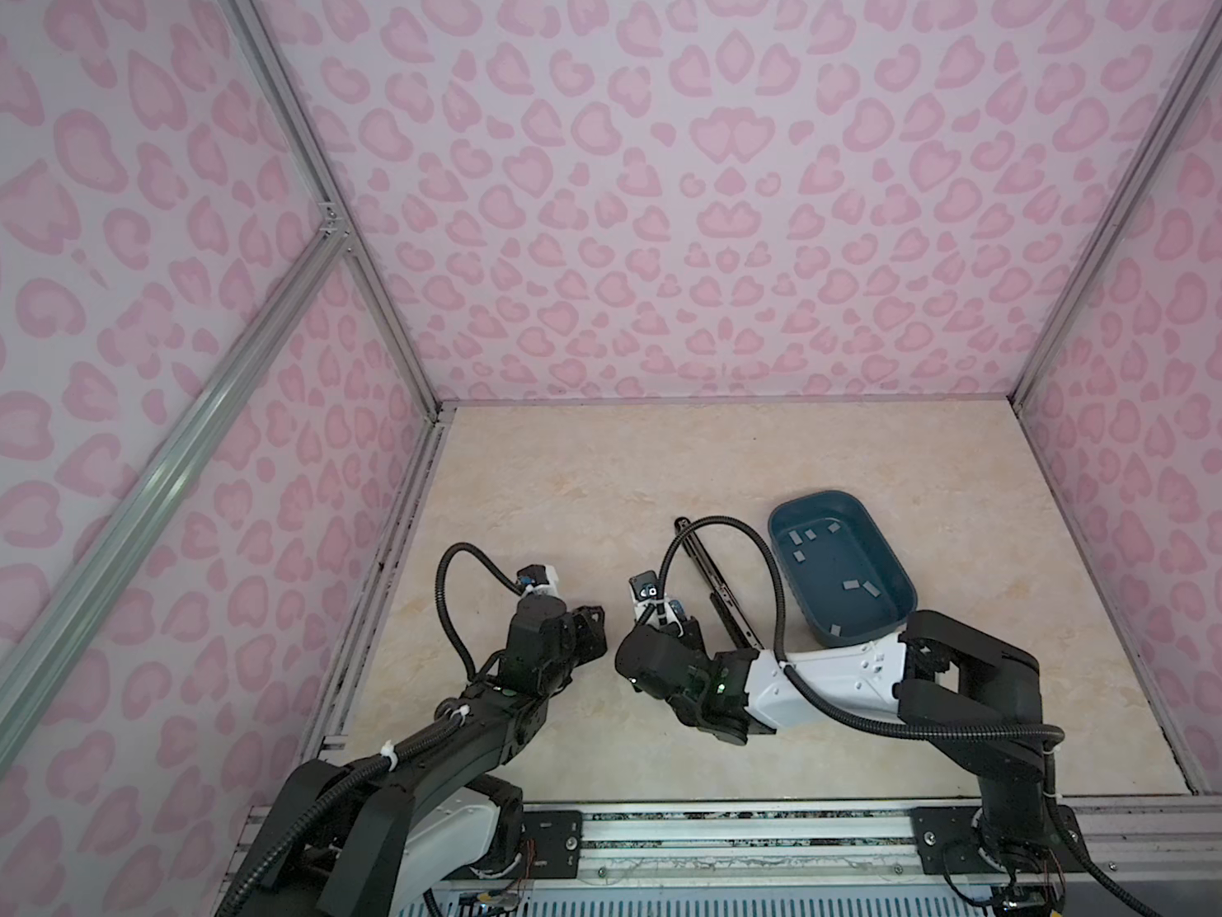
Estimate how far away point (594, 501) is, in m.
1.090
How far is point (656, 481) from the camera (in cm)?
111.0
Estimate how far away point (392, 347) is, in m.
1.129
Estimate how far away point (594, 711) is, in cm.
85.6
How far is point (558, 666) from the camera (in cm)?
74.8
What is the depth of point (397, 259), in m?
1.023
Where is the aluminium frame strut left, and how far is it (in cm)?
(131, 538), 57.6 cm
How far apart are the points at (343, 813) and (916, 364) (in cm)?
111.8
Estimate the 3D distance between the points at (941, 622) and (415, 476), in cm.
99.5
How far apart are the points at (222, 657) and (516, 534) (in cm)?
42.0
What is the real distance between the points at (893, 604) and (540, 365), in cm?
77.5
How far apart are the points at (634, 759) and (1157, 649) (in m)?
0.789
